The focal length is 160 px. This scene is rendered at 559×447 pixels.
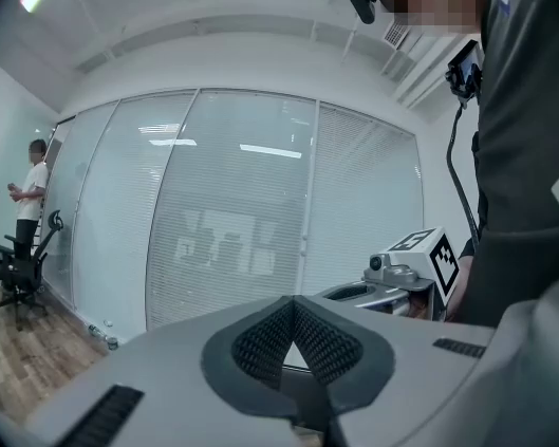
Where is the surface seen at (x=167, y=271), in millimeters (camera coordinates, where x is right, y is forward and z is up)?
(-831, 1041, -353)

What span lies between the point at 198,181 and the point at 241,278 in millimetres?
774

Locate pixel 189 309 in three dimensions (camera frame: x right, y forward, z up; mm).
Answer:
(-665, 1024, -628)

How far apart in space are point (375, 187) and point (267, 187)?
0.870 metres

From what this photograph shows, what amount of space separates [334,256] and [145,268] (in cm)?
143.0

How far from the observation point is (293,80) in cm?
121.2

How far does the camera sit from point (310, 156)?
45.71 inches

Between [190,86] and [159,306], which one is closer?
[159,306]

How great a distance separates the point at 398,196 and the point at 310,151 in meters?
0.861

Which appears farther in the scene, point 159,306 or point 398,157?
point 398,157

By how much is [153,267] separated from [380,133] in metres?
2.255

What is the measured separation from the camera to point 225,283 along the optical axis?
1057 millimetres

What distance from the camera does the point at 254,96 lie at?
1199mm

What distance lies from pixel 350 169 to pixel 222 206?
101.6 centimetres

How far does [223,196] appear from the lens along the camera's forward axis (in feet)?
3.637

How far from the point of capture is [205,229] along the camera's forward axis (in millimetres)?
1083

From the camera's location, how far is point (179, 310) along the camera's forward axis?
101.8 cm

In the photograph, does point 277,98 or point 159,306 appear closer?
point 159,306

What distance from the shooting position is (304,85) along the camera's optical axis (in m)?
1.213

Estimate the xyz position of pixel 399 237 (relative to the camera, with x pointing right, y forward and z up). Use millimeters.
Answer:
(1001, 1123, -121)

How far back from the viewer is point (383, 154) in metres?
1.190
